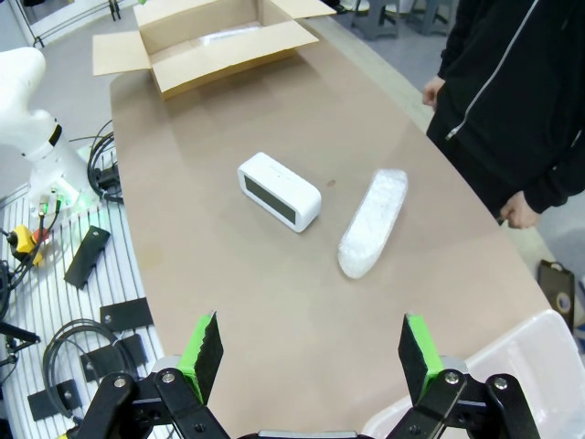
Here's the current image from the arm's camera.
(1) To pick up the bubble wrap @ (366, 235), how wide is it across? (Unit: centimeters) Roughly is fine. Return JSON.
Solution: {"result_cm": 5}
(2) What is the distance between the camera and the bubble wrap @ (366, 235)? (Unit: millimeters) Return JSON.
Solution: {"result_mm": 433}
